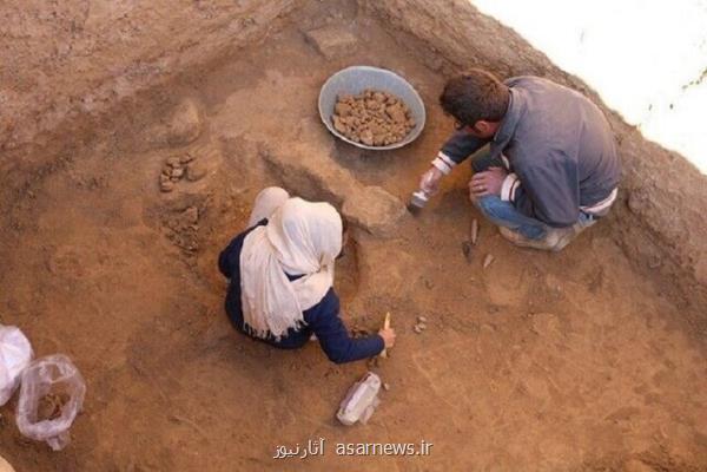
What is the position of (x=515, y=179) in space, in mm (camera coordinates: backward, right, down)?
(-3391, 780, -269)

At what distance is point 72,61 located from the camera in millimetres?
3357

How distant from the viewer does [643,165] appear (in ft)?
11.7

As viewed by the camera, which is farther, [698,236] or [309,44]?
[309,44]

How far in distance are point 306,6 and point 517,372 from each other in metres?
2.50

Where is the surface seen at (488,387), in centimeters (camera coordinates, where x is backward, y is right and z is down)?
(-329, 63, 71)

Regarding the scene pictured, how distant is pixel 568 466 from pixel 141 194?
7.97 feet

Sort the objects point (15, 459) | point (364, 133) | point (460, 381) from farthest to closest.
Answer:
point (364, 133)
point (460, 381)
point (15, 459)

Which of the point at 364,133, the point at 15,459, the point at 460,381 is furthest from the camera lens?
the point at 364,133

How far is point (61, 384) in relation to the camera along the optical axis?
292 cm

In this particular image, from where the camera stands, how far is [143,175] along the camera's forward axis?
3.67 meters

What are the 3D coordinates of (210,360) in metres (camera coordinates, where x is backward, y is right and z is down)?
(-3.18, -0.65, 0.56)

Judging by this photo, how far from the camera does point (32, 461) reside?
110 inches

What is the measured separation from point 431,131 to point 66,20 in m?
2.00

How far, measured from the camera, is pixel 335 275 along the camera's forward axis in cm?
362

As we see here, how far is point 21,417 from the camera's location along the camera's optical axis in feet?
9.08

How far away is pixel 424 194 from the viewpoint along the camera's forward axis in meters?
3.61

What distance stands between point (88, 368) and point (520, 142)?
7.01 feet

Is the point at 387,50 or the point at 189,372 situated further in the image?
the point at 387,50

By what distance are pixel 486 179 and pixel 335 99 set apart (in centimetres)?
109

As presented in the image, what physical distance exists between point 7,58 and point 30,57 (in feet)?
0.33

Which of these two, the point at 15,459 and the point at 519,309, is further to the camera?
the point at 519,309

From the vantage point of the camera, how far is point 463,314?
11.4ft
